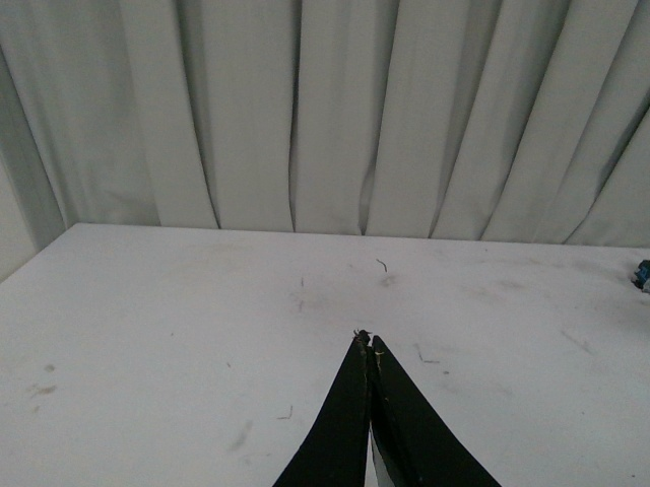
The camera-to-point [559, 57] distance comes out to 48.9cm.
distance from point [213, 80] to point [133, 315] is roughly 31.2cm
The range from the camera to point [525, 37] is 48.6cm.
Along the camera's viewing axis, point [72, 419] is 36.4cm out.
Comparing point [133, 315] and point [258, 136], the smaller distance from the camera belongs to point [133, 315].
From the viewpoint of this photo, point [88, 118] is 56.3cm away.
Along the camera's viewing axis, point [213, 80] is 51.9cm out.
